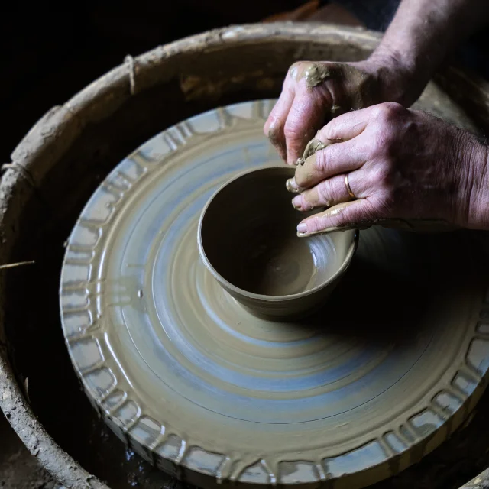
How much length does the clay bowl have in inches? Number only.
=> 4.5
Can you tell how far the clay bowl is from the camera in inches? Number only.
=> 26.7
